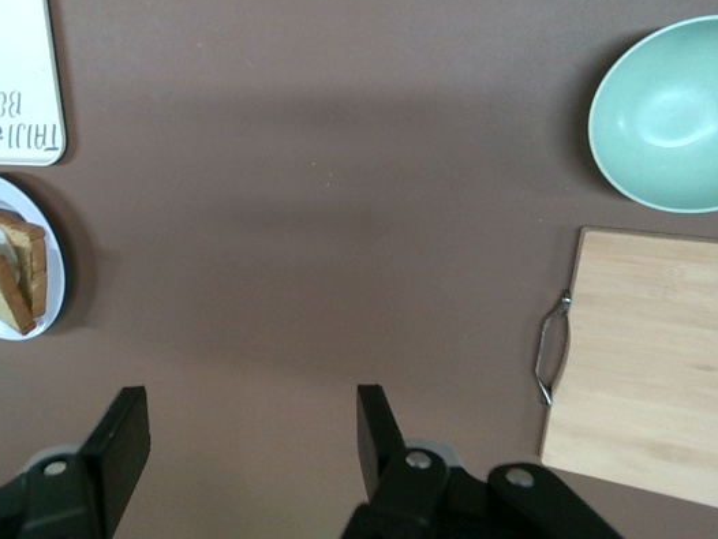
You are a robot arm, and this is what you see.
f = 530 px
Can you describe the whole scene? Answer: The camera looks down on a plain brown surface, with black gripper fingers at the bottom. On the left are part of a white item with lettering and a white plate holding bread. On the right are a pale green bowl and a light wooden board with a metal handle.
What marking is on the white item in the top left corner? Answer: Upside-down dark lettering
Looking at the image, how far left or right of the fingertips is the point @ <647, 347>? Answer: 0.319 m to the right
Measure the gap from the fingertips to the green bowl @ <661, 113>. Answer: 0.400 m
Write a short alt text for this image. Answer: A robot gripper hovers over a brown surface with kitchen items around its edges.
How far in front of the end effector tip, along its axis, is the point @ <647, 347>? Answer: 0.268 m
